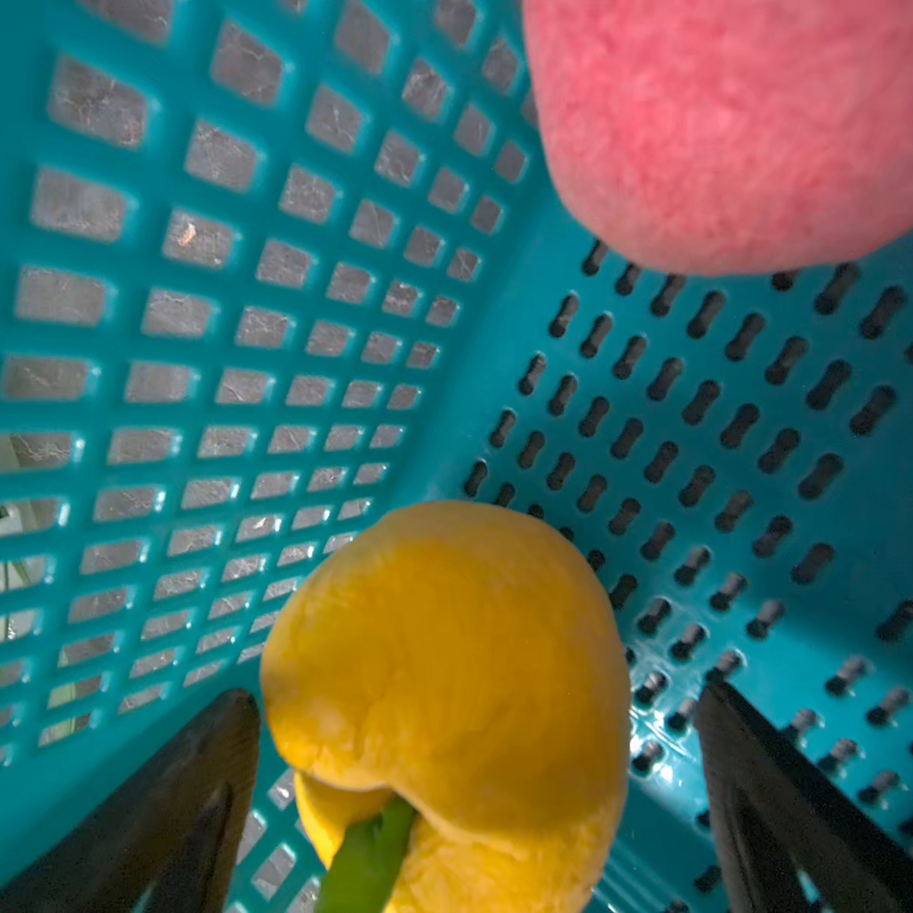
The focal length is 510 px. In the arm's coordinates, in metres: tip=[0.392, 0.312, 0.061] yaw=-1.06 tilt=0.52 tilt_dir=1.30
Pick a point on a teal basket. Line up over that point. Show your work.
Teal basket: pixel (192, 293)
Spot straight below the gripper: (475, 733)
Offset right in the picture ~ -0.032 m
Offset up in the picture ~ 0.072 m
Picture right, in the arm's axes = (cos(yaw), sin(yaw)) = (cos(-1.06), sin(-1.06)) = (0.489, -0.872)
Picture up, in the arm's axes = (-sin(yaw), cos(yaw)) = (0.872, 0.489)
Move = offset right * picture right + offset up * picture up = -0.032 * (0.489, -0.872) + 0.072 * (0.872, 0.489) = (0.047, 0.063) m
Goal = tip + move = (0.392, 0.312) + (0.047, 0.063) = (0.439, 0.375) m
Length of the move = sqrt(0.047**2 + 0.063**2) = 0.079 m
Lined up before the move (within 0.02 m)? 0.079 >= 0.02, so no
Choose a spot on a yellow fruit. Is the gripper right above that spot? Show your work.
Yellow fruit: pixel (446, 686)
Spot straight below the gripper: (475, 733)
Offset right in the picture ~ 0.001 m
Offset up in the picture ~ 0.018 m
Picture right, in the arm's axes = (cos(yaw), sin(yaw)) = (cos(-1.06), sin(-1.06)) = (0.489, -0.872)
Picture up, in the arm's axes = (-sin(yaw), cos(yaw)) = (0.872, 0.489)
Move = offset right * picture right + offset up * picture up = 0.001 * (0.489, -0.872) + 0.018 * (0.872, 0.489) = (0.016, 0.008) m
Goal = tip + move = (0.392, 0.312) + (0.016, 0.008) = (0.408, 0.320) m
Length of the move = sqrt(0.016**2 + 0.008**2) = 0.018 m
Lined up (within 0.02 m)? 0.018 < 0.02, so yes
